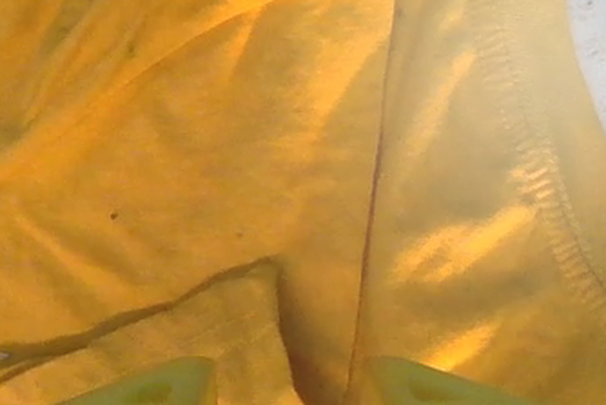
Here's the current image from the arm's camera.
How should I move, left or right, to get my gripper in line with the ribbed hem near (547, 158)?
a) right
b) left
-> a) right
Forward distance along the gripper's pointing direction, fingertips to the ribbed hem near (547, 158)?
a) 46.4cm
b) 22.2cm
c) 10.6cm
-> c) 10.6cm
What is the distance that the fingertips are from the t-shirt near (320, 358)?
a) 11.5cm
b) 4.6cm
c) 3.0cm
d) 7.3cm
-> a) 11.5cm
